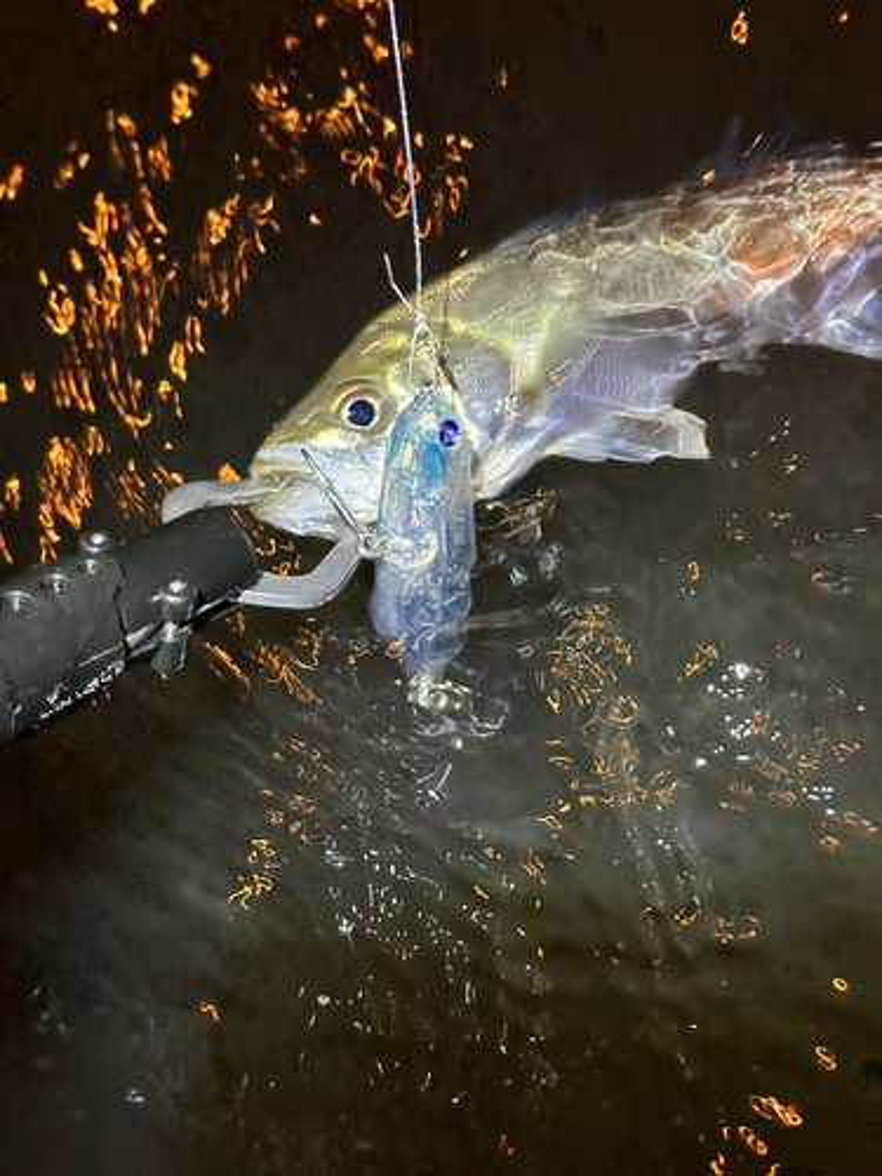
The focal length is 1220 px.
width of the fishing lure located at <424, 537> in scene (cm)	4.1
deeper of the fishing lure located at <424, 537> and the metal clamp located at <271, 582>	fishing lure
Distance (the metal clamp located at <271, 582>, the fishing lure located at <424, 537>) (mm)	97
